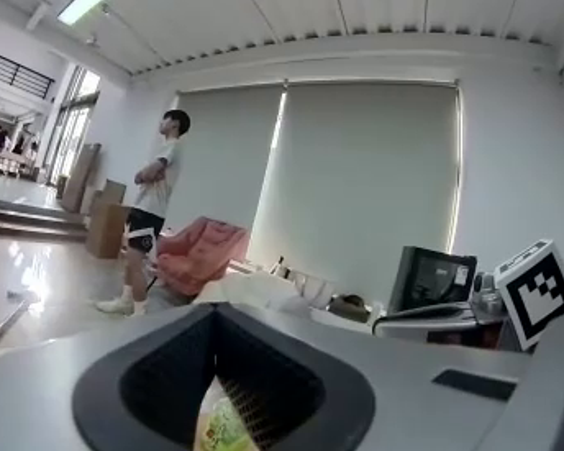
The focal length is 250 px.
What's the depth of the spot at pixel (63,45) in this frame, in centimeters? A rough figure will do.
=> About 193 cm
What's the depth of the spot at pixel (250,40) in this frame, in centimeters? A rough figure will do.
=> About 230 cm
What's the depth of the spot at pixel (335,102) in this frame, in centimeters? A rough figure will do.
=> About 242 cm
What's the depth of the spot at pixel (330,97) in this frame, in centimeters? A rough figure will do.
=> About 244 cm
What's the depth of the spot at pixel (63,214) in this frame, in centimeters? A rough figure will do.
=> About 281 cm
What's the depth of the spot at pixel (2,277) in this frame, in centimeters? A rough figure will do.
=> About 117 cm
